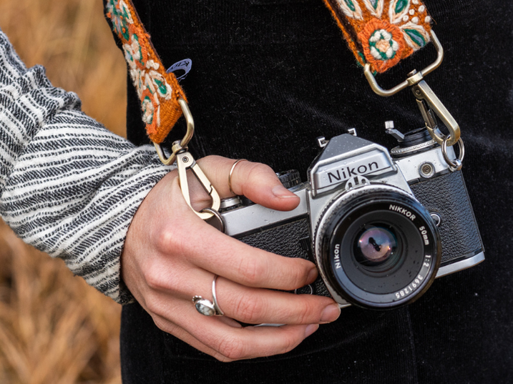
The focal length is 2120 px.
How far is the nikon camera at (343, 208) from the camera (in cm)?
100.7
